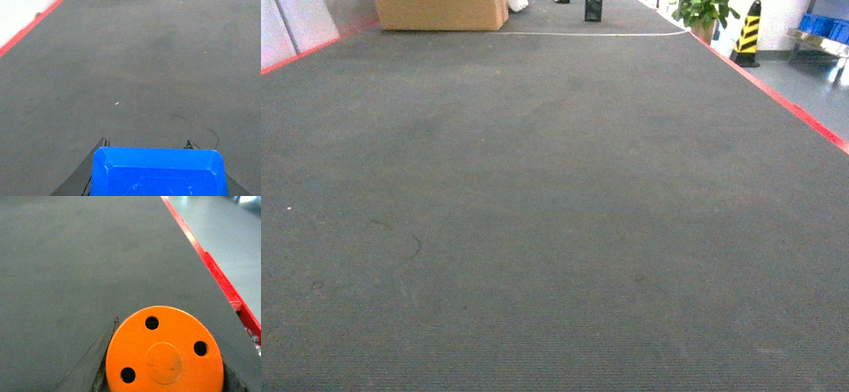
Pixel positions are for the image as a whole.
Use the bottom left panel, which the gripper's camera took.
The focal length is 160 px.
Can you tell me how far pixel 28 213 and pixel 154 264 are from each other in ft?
2.110

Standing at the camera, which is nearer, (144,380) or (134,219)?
(144,380)

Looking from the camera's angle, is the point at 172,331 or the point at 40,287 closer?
the point at 172,331

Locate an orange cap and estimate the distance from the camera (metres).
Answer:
(164,351), 0.067 metres

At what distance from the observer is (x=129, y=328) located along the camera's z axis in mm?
70

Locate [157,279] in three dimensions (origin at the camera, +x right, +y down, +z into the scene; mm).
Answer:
(59, -43, 401)

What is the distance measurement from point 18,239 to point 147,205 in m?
0.546

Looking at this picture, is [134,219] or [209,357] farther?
[134,219]

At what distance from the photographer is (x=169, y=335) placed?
6.8 centimetres

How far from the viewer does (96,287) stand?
38.5 cm

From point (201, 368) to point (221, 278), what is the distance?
1.298 ft

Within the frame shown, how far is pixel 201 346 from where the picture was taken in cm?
7.0

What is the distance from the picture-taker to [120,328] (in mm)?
70

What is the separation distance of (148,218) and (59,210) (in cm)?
40.7

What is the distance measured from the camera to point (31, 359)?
0.889 ft

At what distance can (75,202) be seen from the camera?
79.2 cm

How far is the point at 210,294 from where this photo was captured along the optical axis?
36.7 cm

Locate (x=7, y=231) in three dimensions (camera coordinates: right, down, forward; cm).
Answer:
(-46.2, -24.0, 59.5)
